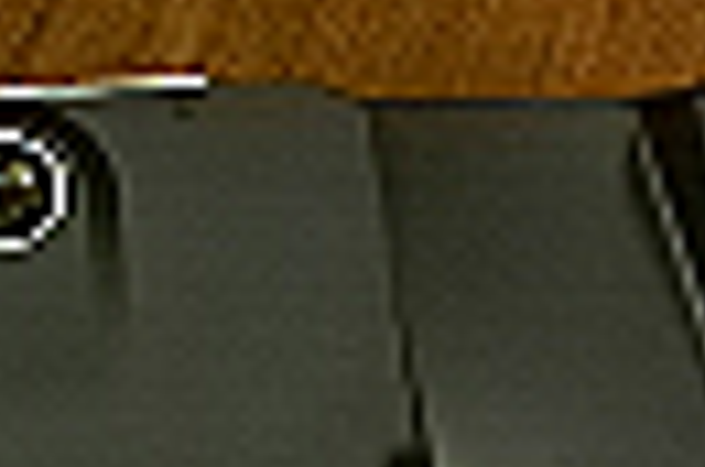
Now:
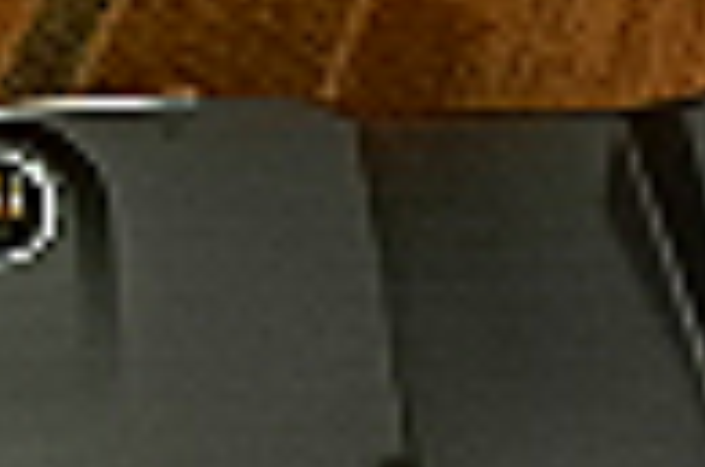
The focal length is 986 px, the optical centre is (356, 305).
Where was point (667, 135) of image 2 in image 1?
[677, 124]
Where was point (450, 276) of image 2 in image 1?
[460, 264]
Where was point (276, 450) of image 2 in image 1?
[287, 438]
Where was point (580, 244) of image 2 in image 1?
[590, 232]
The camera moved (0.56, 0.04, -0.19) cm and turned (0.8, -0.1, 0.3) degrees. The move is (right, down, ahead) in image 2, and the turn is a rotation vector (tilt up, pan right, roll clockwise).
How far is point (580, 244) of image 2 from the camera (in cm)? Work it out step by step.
Same point in image 1: (590, 232)
Lens distortion: small
With the camera's turn undone = (590, 232) rotated by (-0.8, 0.1, -0.3) degrees = (591, 245)
Parallax in x = 591 − 580 = 11 px
Pixels from centre = 591 − 356 = 235 px
Depth = (focal length × move right − pixels from centre × move ahead) ÷ parallax = (986 × 0.56 − 235 × (-0.19)) ÷ 11 = (552.16 − (-44.65)) ÷ 11 = 596.81 ÷ 11 = 54.3 cm
